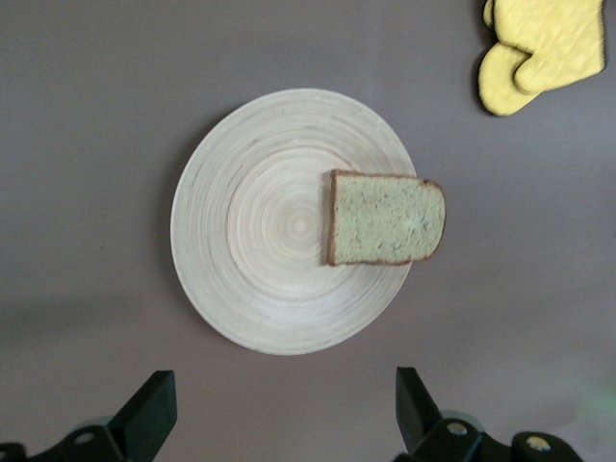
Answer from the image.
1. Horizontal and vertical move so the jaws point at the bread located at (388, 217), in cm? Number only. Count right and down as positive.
(10.3, -5.9)
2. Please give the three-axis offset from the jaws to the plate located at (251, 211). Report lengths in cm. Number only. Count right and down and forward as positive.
(-5.8, -6.6, 26.7)
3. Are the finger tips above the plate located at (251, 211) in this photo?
no
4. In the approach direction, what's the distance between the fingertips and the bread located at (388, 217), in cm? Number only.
29.4
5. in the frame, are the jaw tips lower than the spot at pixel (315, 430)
no
